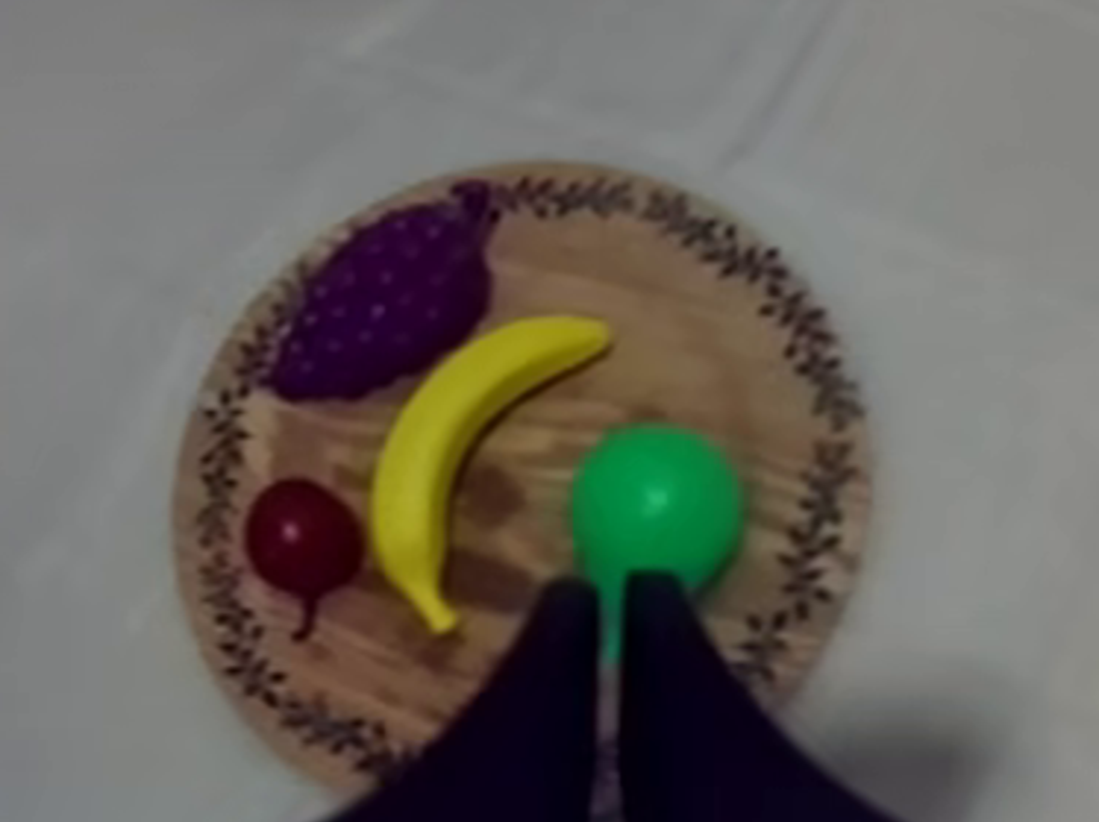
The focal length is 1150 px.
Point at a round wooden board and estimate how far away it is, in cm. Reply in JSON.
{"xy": [615, 251], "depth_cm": 52.3}
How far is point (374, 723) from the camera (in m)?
0.438
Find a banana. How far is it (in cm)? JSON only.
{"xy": [542, 347], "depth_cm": 47.9}
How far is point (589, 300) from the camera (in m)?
0.517
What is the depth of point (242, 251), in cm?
55.5
